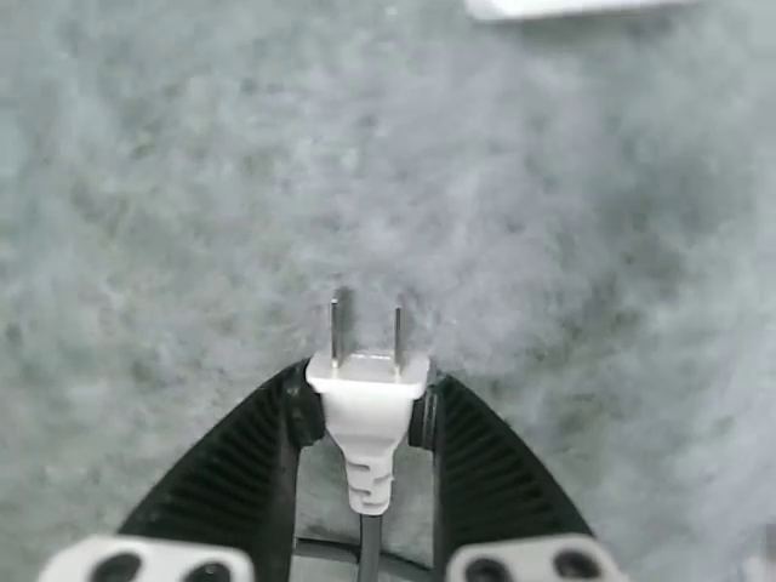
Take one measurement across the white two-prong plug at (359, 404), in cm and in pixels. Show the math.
Physical size ≈ 2.0 cm
Edge pixels: (314, 390), (409, 420)
Size in pixels = √((409 − 314)² + (420 − 390)²) = 100 px
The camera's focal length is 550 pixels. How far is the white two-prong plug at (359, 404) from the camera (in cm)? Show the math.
Depth = focal length × physical size ÷ size in pixels = 550 × 2.0 ÷ 100 = 11.0 cm
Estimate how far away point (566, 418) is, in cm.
12.8
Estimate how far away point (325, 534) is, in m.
0.139
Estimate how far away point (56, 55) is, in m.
0.091
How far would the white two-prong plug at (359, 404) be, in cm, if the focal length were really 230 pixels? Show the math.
Depth = focal length × physical size ÷ size in pixels = 230 × 2.0 ÷ 100 = 4.6 cm
